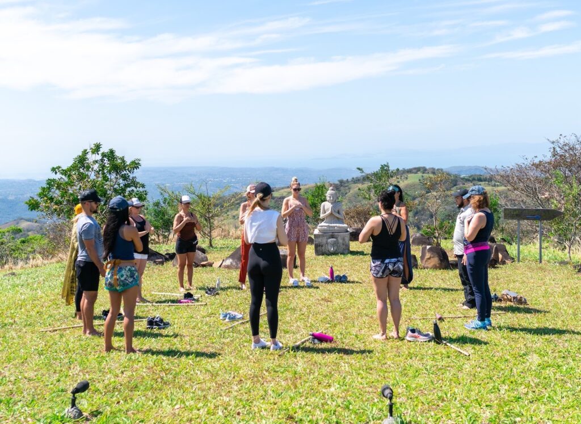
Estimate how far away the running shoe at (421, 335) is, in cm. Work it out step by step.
Edges: (406, 332), (433, 339)
True size parallel to the image plane ≈ 37.3 cm
Size in the image = √((433 - 406)² + (339 - 332)²) = 28 px
Focal length ≈ 490 px
Depth = focal length × true size / size in the image = 490 × 37.3 / 28 = 652.8 cm
